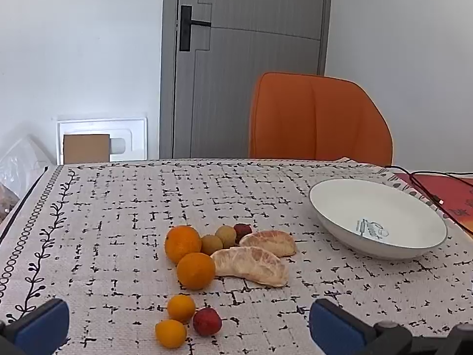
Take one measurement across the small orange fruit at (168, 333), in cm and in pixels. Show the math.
True size ≈ 2.5 cm
Endpoints: (155, 333), (186, 333)
Size in the image = 186 − 155 = 31 px
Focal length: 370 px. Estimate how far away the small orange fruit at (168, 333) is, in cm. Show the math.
Distance from the camera = focal length × true size ÷ size in the image = 370 × 2.5 ÷ 31 = 29.8 cm
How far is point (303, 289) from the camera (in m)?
0.36
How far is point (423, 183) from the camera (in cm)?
68.4
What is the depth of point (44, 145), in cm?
181.2
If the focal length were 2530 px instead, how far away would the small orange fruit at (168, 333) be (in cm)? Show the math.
Distance from the camera = focal length × true size ÷ size in the image = 2530 × 2.5 ÷ 31 = 204.0 cm
